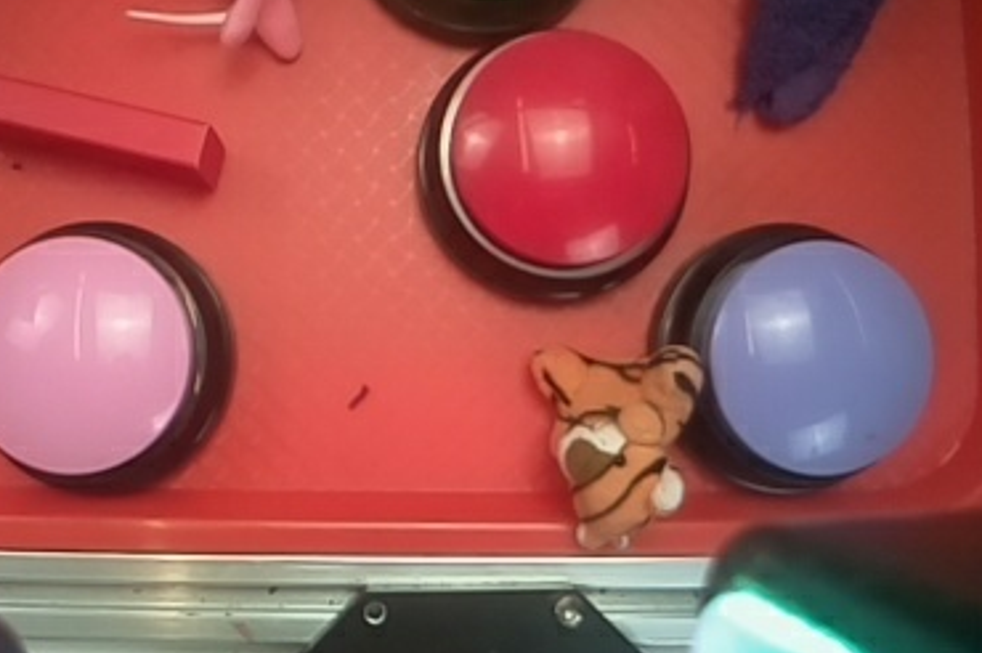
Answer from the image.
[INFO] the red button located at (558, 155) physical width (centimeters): 7.9
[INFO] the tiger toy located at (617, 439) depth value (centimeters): 26.6
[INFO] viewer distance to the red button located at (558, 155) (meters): 0.266
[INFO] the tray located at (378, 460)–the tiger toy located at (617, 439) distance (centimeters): 7.7
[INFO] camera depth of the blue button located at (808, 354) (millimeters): 267
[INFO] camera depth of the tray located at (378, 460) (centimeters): 29.0
